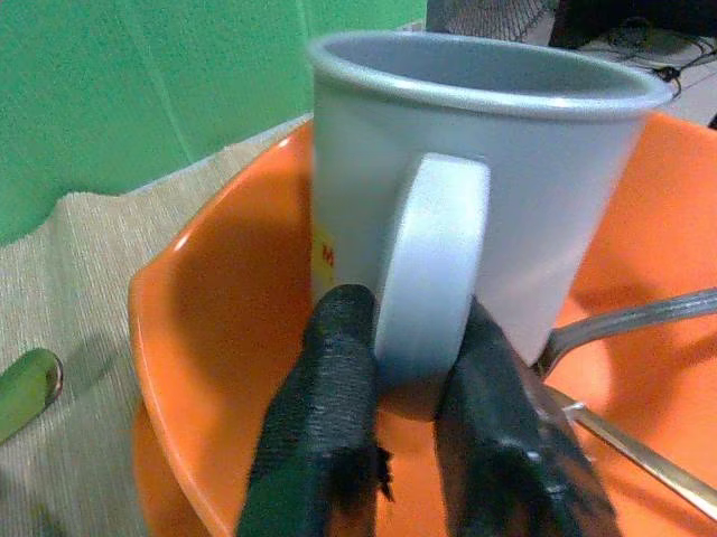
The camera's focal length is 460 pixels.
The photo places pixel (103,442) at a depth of 16.1 cm.
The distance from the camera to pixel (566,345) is 15.7 cm.
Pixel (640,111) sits 10.2 cm from the camera.
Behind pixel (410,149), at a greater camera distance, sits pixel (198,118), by 15.1 cm.
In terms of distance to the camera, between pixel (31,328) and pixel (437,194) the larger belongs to pixel (31,328).
